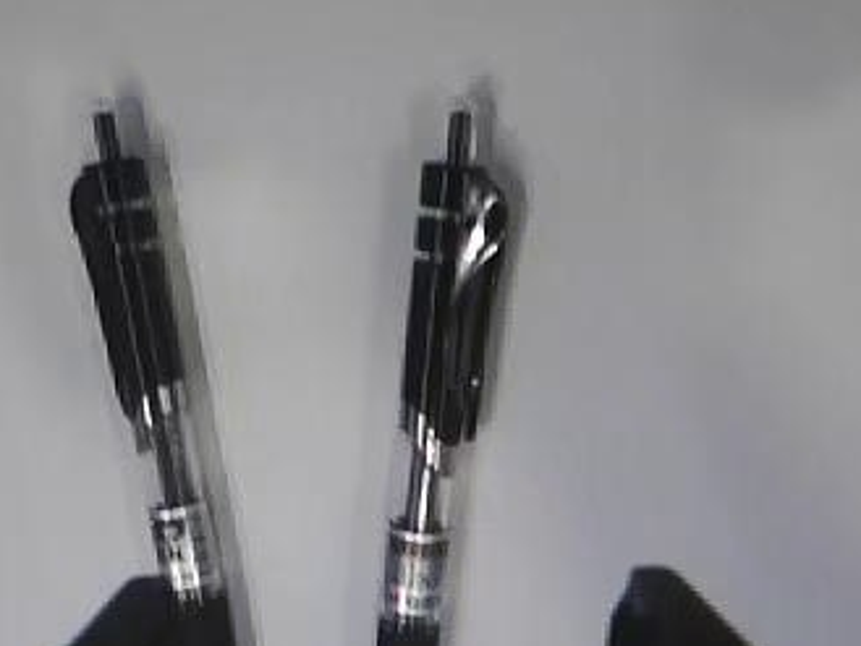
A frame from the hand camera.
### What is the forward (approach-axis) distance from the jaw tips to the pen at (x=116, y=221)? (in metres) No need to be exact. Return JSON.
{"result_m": 0.13}

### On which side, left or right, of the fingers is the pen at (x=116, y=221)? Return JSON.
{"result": "left"}

